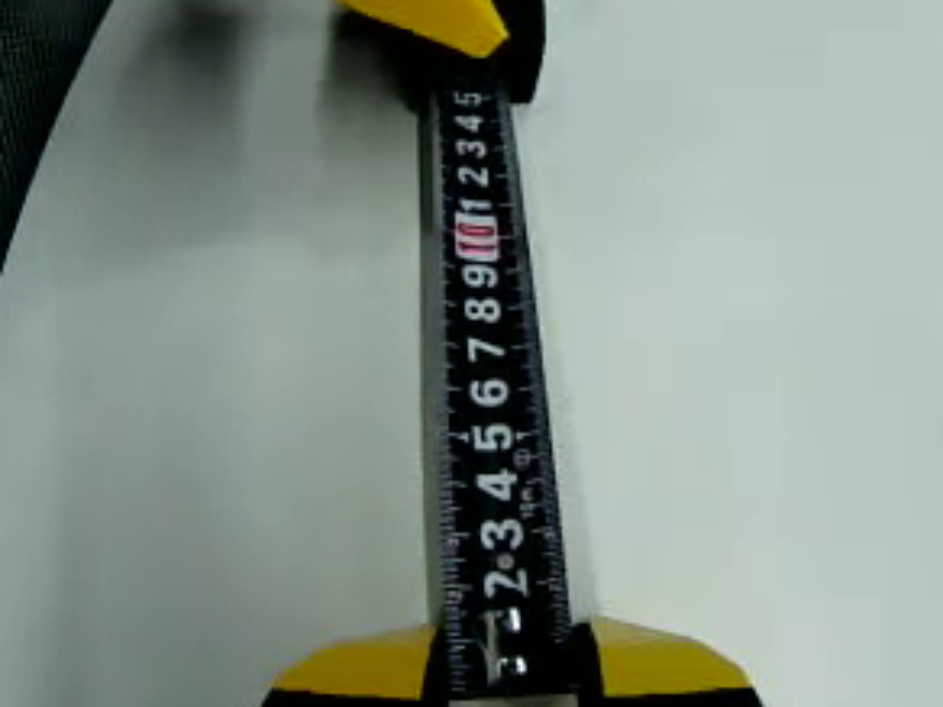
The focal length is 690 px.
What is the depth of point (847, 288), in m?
0.159
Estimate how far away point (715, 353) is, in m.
0.153
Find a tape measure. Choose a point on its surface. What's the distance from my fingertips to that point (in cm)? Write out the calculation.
Where the fingertips would meet: pixel (511, 618), depth ≈ 12.5 cm
Tape measure: pixel (505, 618), depth ≈ 11.2 cm
Forward = object depth - fingertip depth = 11.2 - 12.5 = -1.3 cm
Right of the fingertips ≈ -0.2 cm
Down from the fingertips ≈ -0.7 cm
Distance = √(forward² + right² + down²) = √((-1.3)² + (-0.2)² + (-0.7)²) = 1.5 cm
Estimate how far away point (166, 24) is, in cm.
23.6
